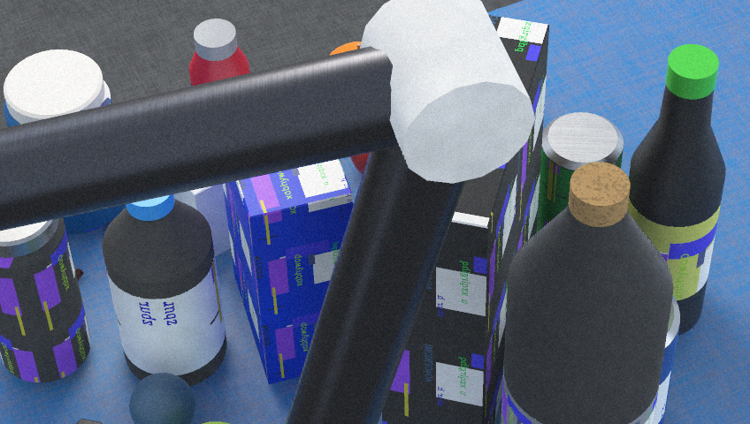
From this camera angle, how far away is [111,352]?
1.246 m

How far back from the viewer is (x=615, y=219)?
91.9 centimetres

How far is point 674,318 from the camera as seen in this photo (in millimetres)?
1115

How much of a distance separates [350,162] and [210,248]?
22.3cm

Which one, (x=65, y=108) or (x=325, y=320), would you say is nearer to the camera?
(x=325, y=320)

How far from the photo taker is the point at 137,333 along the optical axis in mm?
1185

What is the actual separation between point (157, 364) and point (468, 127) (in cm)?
49.2

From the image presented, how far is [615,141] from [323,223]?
7.98 inches

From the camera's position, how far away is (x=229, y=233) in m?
1.249

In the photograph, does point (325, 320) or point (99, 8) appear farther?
point (99, 8)

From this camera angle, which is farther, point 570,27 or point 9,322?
point 570,27

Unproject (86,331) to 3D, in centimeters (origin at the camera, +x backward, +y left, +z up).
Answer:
(-122.7, 19.3, -8.0)

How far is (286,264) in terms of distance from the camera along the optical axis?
3.736ft

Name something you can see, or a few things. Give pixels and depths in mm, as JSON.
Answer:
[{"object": "ball", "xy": [162, 400], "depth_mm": 1168}]

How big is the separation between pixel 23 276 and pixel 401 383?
245mm

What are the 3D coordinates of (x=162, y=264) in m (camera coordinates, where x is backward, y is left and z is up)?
(-1.138, 0.132, -0.033)

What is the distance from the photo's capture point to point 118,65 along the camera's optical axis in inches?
93.38

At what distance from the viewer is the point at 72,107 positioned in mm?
1230
